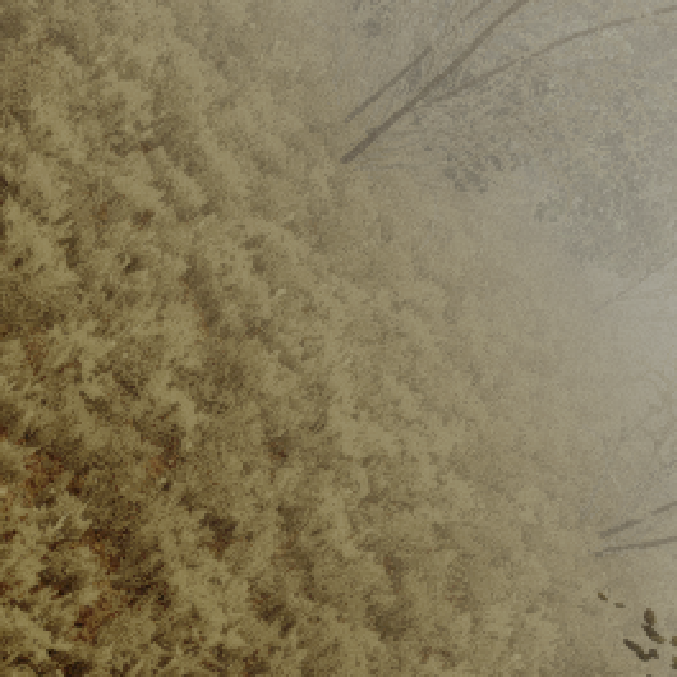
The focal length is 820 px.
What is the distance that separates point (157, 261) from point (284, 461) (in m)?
2.08

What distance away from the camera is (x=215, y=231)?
827cm

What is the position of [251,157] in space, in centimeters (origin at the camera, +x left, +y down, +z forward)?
(112, -225, 1112)

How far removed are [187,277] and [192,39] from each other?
452cm

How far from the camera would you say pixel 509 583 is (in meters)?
8.79

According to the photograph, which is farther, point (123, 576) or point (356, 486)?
point (356, 486)

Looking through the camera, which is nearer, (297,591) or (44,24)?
(297,591)

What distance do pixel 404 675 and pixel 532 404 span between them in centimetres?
897

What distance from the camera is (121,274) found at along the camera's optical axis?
23.5 ft

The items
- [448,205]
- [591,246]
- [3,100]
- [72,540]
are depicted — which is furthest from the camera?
[591,246]

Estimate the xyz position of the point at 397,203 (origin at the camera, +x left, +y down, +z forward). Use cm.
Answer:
(-101, -221, 1460)

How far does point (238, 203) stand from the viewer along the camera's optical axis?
9579 millimetres

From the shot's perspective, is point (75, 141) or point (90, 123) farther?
point (90, 123)

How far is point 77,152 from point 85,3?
2.44 m

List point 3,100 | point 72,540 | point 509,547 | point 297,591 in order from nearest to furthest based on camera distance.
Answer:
point 72,540
point 297,591
point 3,100
point 509,547

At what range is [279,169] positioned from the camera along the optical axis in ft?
36.5

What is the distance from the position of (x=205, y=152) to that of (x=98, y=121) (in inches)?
54.5

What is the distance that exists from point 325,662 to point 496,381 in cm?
898

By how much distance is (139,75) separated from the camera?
8.73 metres

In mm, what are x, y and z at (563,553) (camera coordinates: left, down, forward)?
(-3185, 3067, 11223)

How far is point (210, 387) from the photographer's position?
6558 millimetres

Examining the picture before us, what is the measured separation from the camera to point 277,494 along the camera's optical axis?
22.2ft

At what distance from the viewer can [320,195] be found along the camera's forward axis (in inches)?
457
